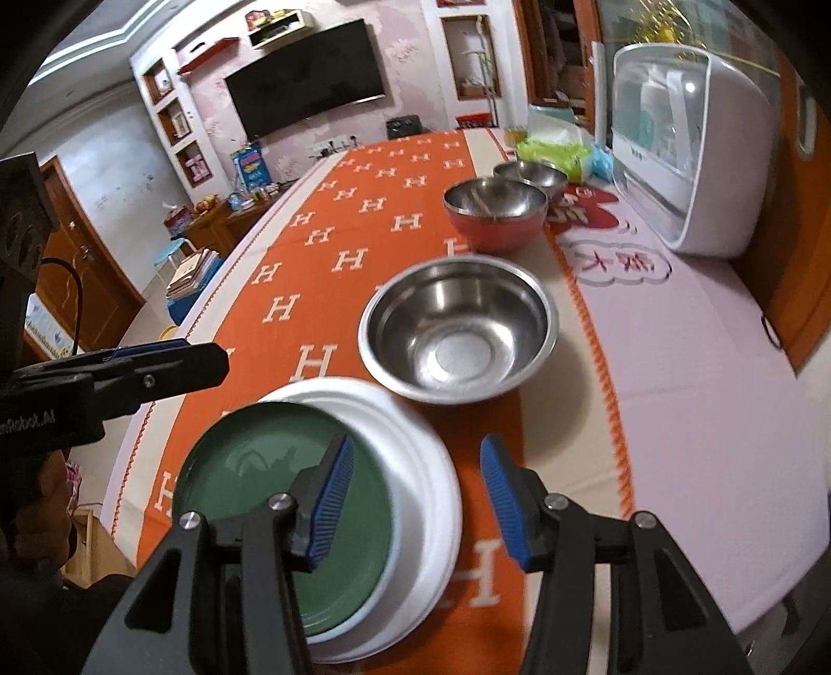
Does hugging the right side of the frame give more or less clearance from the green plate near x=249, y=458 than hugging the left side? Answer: More
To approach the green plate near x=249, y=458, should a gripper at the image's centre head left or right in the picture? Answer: Left
